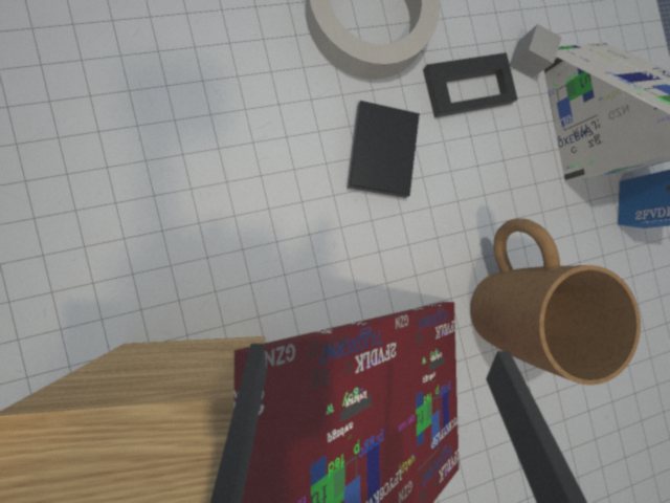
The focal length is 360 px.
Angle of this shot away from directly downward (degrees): 11
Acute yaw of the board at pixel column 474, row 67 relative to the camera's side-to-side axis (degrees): 14
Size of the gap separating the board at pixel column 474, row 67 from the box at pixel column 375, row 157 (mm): 18
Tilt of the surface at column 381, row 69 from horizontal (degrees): 90
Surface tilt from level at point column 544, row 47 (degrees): 0
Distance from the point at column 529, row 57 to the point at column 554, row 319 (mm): 225
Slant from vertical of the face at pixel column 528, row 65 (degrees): 0
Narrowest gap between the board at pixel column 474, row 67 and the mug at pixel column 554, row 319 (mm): 106
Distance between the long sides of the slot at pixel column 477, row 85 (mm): 22
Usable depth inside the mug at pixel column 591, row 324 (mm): 80
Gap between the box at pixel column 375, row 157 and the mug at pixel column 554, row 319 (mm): 73
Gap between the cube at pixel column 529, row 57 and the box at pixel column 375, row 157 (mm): 108
